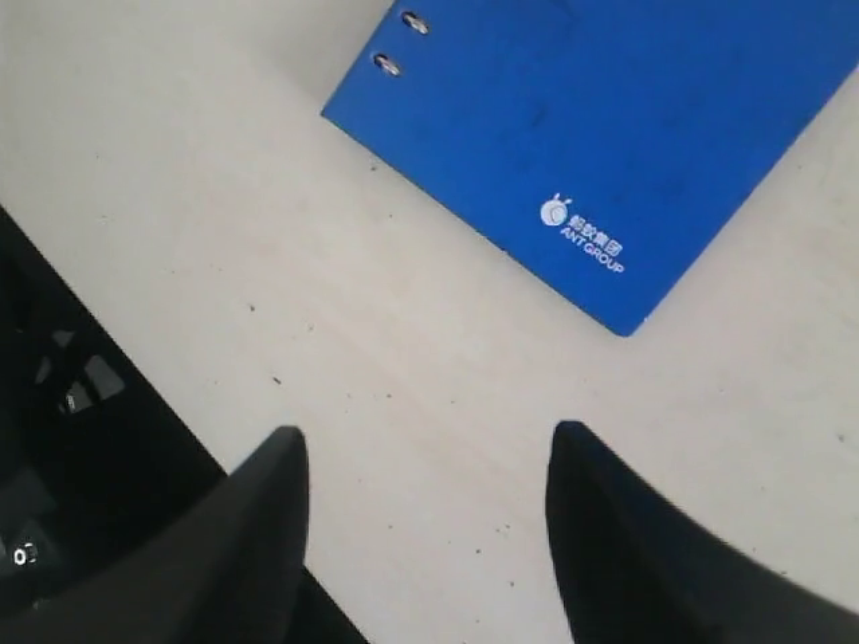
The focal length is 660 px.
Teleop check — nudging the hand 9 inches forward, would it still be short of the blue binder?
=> no
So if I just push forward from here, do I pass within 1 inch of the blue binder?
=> no
